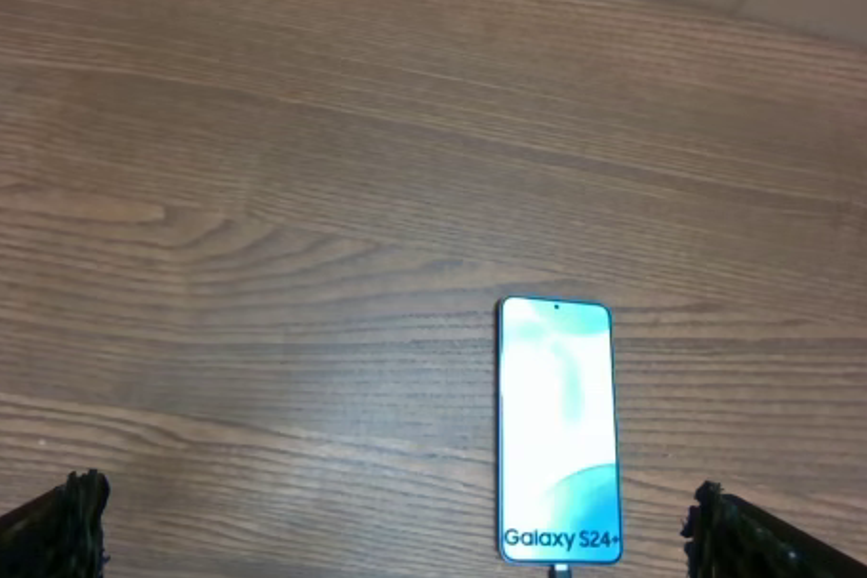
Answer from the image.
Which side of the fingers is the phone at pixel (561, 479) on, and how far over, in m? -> Right by 0.093 metres
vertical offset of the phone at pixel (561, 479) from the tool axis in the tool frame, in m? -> Down by 0.183 metres
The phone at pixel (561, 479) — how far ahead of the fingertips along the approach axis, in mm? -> 211 millimetres
